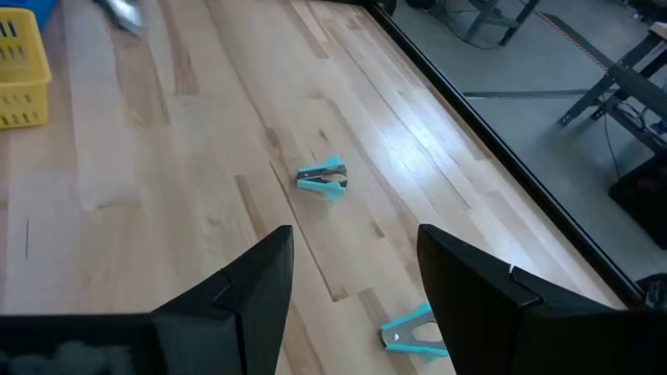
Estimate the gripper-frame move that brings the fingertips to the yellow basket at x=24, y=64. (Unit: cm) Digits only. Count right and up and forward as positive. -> [-32.5, 5.2, 26.9]
